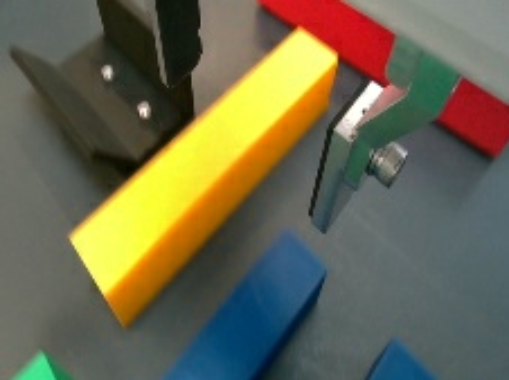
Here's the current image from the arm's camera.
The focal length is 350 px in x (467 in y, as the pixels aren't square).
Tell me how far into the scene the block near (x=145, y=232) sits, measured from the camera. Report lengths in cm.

19.5 centimeters, roughly.

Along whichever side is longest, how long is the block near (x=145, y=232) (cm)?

Estimated 19.7 centimeters.

